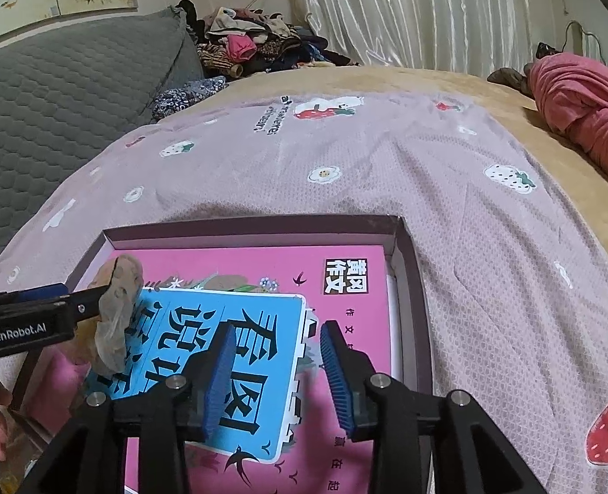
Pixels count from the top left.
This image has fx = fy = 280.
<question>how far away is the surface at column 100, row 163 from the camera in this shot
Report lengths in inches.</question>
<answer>19.8 inches.</answer>
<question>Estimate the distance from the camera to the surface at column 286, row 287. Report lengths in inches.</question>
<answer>7.9 inches.</answer>
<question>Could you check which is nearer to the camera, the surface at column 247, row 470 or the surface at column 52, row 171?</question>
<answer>The surface at column 247, row 470.</answer>
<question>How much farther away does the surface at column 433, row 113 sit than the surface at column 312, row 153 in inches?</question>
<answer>4.0 inches.</answer>
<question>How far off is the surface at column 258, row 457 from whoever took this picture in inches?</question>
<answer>4.5 inches.</answer>
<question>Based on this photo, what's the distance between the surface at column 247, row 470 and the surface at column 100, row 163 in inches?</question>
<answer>27.0 inches.</answer>
